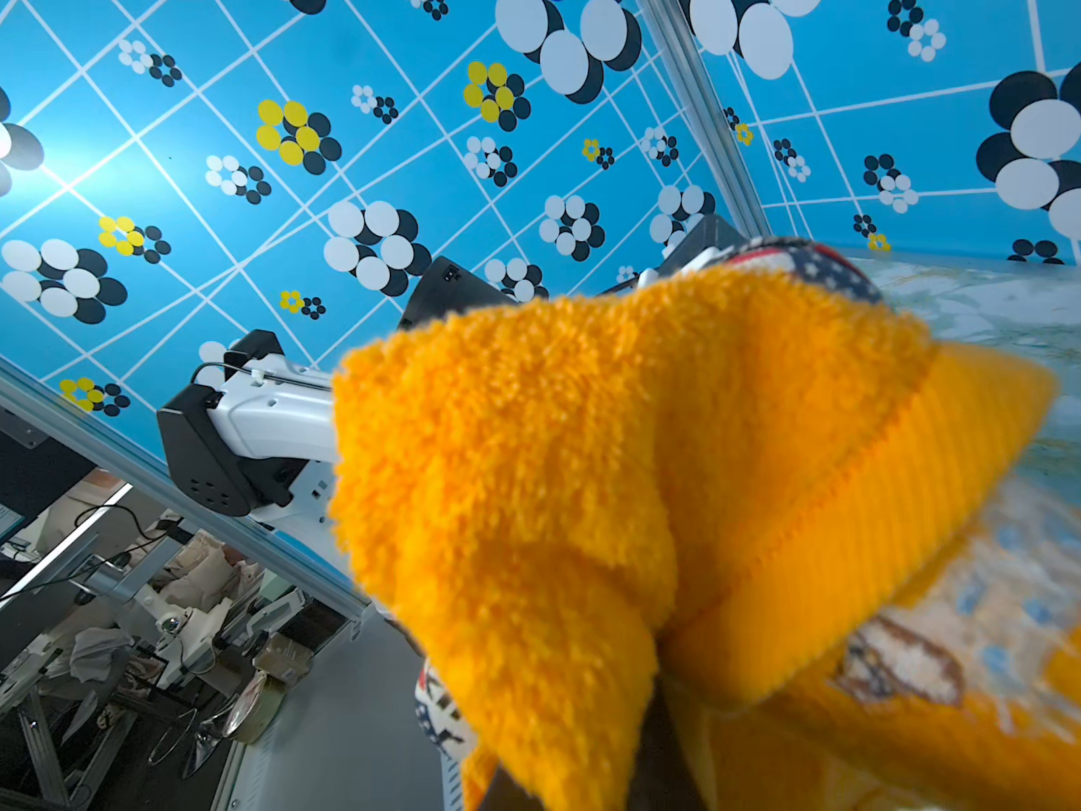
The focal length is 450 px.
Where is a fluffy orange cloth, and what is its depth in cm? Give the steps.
Pixel: (673, 474)
Edge pixels: (415, 635), (852, 301)
Size in the image = √((852 - 415)² + (635 - 301)²) = 550 px
True size ≈ 6.7 cm
Distance from the camera = focal length · true size / size in the image = 450 · 6.7 / 550 = 5.5 cm
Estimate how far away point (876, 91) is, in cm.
54.2
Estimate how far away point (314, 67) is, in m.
0.606
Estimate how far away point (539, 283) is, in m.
0.790
